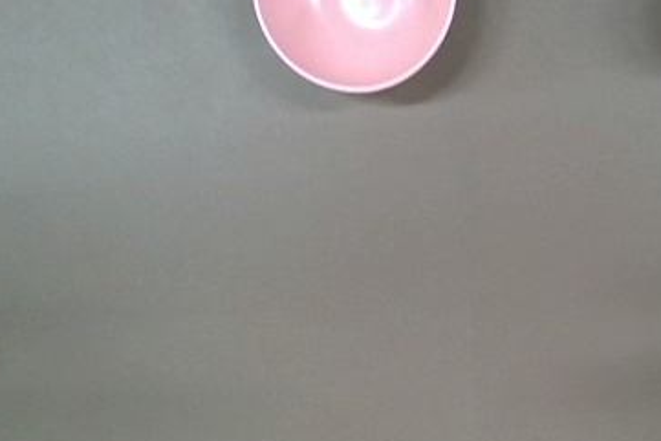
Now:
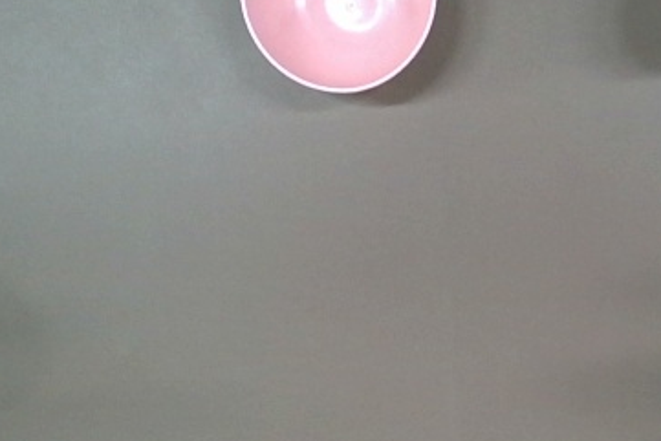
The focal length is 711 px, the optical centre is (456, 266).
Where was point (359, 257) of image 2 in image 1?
[375, 261]
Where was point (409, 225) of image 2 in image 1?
[426, 229]
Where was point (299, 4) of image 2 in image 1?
[313, 0]
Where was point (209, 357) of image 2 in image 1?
[220, 364]
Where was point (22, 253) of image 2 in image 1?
[30, 256]
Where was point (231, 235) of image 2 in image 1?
[243, 238]
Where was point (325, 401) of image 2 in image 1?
[339, 410]
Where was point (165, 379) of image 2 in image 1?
[175, 386]
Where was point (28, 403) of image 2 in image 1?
[36, 410]
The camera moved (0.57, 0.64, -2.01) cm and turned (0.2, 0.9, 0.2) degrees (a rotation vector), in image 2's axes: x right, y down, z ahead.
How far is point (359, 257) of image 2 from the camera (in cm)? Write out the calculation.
Same point in image 1: (375, 261)
Lens distortion: small
Without the rotation = (375, 261) rotated by (-0.2, -0.9, -0.2) degrees = (364, 264)
Shift in y = 264 - 257 = 7 px, too small to triangulate
Estimated depth ≈ 57.0 cm
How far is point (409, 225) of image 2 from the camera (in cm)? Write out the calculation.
Same point in image 1: (426, 229)
Lens distortion: small
Without the rotation = (426, 229) rotated by (-0.2, -0.9, -0.2) degrees = (415, 232)
Shift in y = 232 - 225 = 7 px, too small to triangulate
Estimated depth ≈ 56.4 cm
